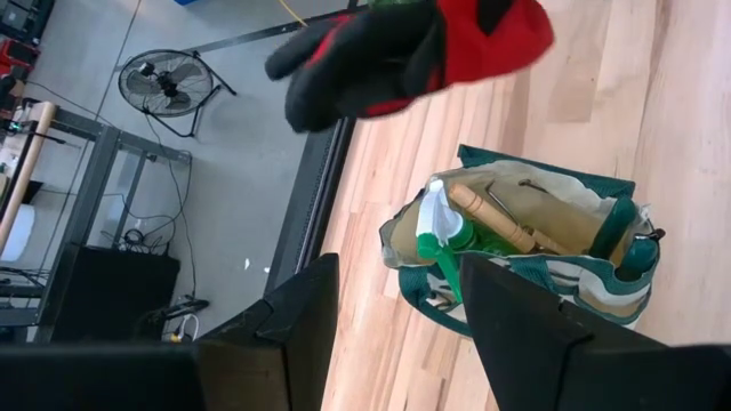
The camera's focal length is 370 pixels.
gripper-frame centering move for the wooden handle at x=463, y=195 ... right 7 centimeters, down 4 centimeters
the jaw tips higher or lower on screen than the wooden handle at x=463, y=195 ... lower
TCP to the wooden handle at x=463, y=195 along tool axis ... 21 centimeters
